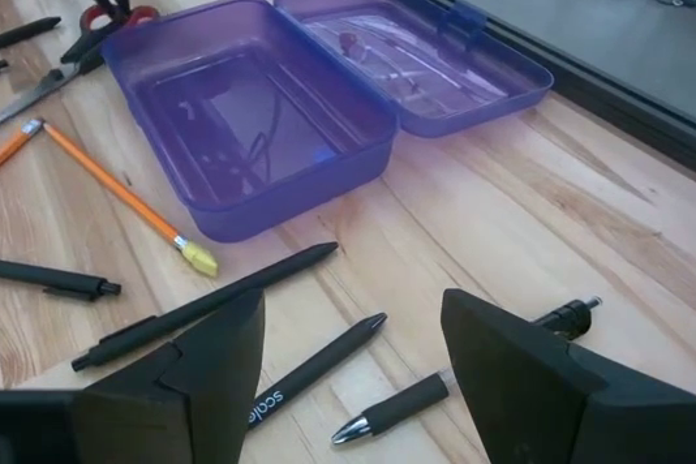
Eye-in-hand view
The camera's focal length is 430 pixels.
> In a photo editor, should I drag the black pen located at (331,355) left or right to bring it horizontally closer to the scissors located at (82,59)?
Left
> If a cloth were dragged sideways across the view toward the left, which would be the final one it met, the black pen located at (331,355) or the scissors located at (82,59)?
The scissors
> If a sonar at the camera pinged, whose echo would come back last, the black pen located at (331,355) or the scissors located at (82,59)?
The scissors
> Measuring in pixels up from the bottom edge of the photo, is the black pen located at (331,355) at a greater height than the scissors located at (82,59)?
No
> If the arm drove the camera straight at either of the black pen located at (331,355) or the scissors located at (82,59) at the same speed, which would leave more time to stop before impact?
The scissors
